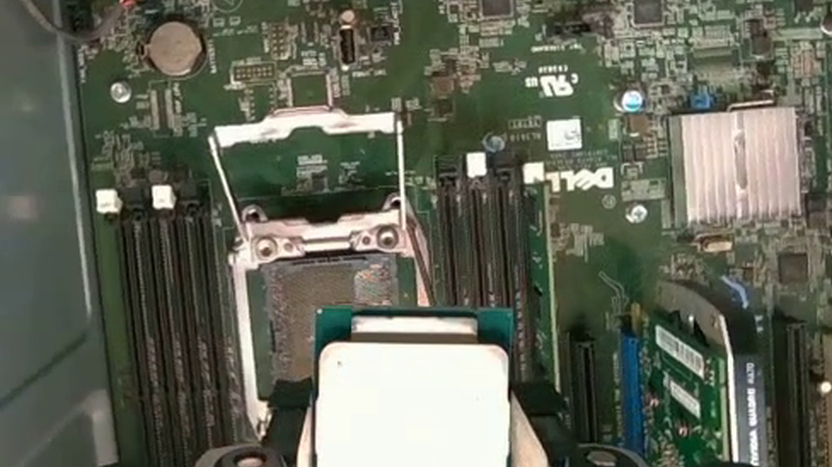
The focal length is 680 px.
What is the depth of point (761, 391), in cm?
20.0
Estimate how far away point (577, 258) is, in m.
0.27
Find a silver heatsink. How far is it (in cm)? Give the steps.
Location: (737, 157)
Edge pixels: (673, 169), (798, 163)
Size in the image = sqrt((798 - 673)^2 + (169 - 163)^2) = 125 px
Actual size ≈ 4.7 cm
Depth = focal length * actual size / size in the image = 680 * 4.7 / 125 = 25.6 cm
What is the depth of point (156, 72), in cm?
26.3
